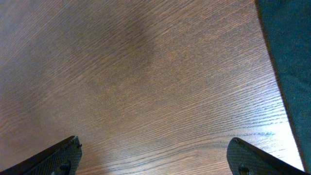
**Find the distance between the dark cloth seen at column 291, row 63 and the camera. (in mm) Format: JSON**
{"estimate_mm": 165}

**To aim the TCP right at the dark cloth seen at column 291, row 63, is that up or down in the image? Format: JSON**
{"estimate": "up"}

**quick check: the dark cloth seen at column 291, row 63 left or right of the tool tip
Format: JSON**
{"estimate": "right"}

